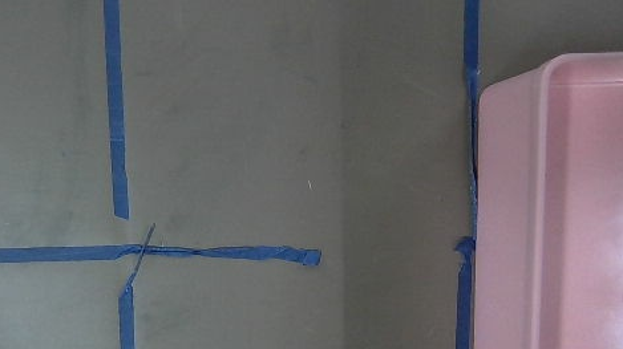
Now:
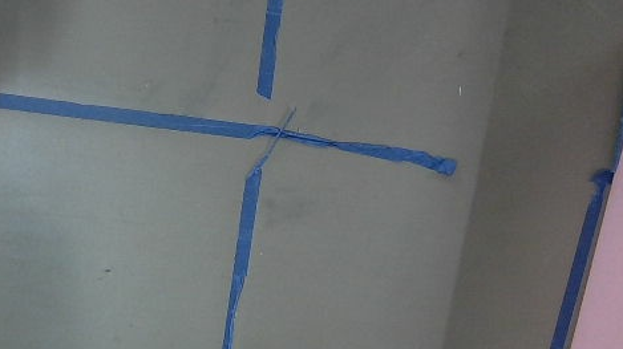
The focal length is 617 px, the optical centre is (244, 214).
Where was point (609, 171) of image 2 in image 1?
[470, 239]
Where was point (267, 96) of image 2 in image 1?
[125, 216]
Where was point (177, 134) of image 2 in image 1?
[44, 265]
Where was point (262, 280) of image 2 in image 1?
out of view
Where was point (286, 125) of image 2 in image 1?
[148, 241]
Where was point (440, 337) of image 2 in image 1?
out of view
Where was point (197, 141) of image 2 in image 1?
[64, 269]
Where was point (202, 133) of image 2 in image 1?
[68, 261]
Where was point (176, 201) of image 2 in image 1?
[53, 329]
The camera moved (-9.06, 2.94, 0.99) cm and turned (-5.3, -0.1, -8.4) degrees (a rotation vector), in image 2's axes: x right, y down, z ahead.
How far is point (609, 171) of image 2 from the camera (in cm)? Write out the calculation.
Match in image 1: (470, 239)
Lens distortion: small
Without the rotation = (470, 239) rotated by (5.3, 0.1, 8.4) degrees = (469, 215)
Parallax in x = 469 − 609 = -140 px
Pixels from centre = 469 − 244 = 225 px
Depth = (focal length × move right − pixels from centre × move ahead) / parallax = (617 × (-9.06) − 225 × 0.99) / (-140) = (-5590.02 − 222.75) / (-140) = -5812.77 / (-140) = 41.5 cm
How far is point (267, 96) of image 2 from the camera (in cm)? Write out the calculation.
Match in image 1: (125, 216)
Lens distortion: small
Without the rotation = (125, 216) rotated by (5.3, 0.1, 8.4) degrees = (131, 142)
Parallax in x = 131 − 267 = -136 px
Pixels from centre = 131 − 244 = -113 px
Depth = (focal length × move right − pixels from centre × move ahead) / parallax = (617 × (-9.06) − (-113) × 0.99) / (-136) = (-5590.02 − (-111.87)) / (-136) = -5478.15 / (-136) = 40.3 cm
